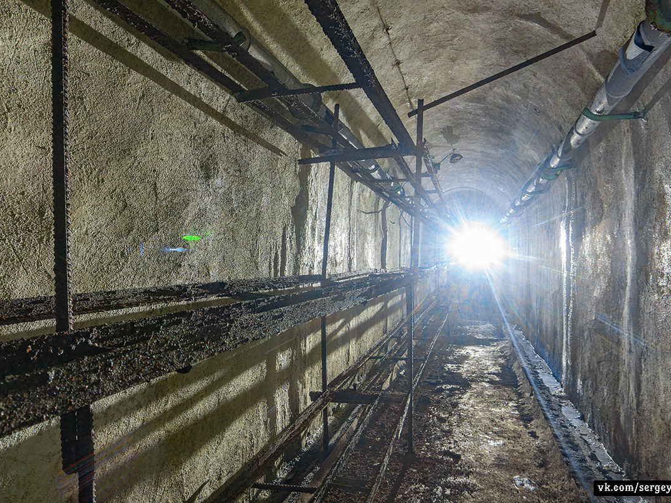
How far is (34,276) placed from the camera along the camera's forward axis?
1.57 meters

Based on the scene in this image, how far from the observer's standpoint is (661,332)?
3086 millimetres

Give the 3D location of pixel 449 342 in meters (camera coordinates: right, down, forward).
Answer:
(3.13, 2.49, 10.17)

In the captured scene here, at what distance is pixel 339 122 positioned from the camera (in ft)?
14.3

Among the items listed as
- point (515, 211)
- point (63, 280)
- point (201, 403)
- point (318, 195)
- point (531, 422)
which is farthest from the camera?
point (515, 211)

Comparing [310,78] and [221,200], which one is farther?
[310,78]

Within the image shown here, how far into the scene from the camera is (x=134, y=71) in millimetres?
2067

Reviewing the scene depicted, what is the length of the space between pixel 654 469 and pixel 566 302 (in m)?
3.40

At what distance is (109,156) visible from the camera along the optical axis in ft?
6.31

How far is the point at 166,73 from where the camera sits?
2.28 metres

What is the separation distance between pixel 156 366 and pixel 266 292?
7.10ft

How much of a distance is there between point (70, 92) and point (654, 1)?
3.27 metres

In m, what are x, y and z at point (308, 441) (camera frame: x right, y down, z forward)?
(-0.32, 2.21, 4.32)

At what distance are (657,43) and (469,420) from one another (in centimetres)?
490

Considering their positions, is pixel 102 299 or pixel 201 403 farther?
pixel 201 403

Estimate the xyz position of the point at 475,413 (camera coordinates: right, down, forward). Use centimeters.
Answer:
(216, 250, 573)

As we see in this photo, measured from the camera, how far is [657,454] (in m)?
3.08

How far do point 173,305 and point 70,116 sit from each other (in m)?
1.13

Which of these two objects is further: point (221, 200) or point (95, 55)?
point (221, 200)

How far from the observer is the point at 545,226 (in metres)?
7.95

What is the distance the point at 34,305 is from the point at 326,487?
233 cm

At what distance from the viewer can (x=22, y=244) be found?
153 centimetres

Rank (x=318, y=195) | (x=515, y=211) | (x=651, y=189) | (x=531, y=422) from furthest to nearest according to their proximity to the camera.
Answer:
(x=515, y=211), (x=531, y=422), (x=318, y=195), (x=651, y=189)
